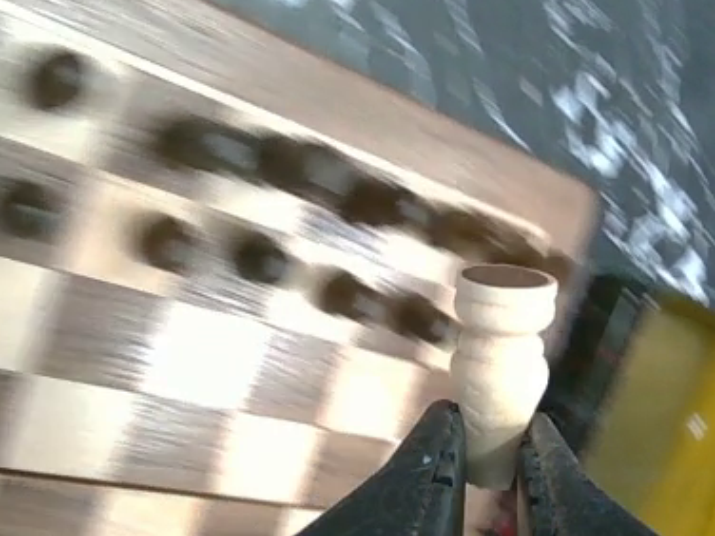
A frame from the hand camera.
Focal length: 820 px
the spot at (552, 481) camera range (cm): 9.8
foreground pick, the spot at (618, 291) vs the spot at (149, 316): spot at (149, 316)
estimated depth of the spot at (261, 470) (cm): 27.9
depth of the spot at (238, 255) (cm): 26.2
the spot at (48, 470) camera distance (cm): 25.1
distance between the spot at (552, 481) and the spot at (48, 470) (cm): 19.2
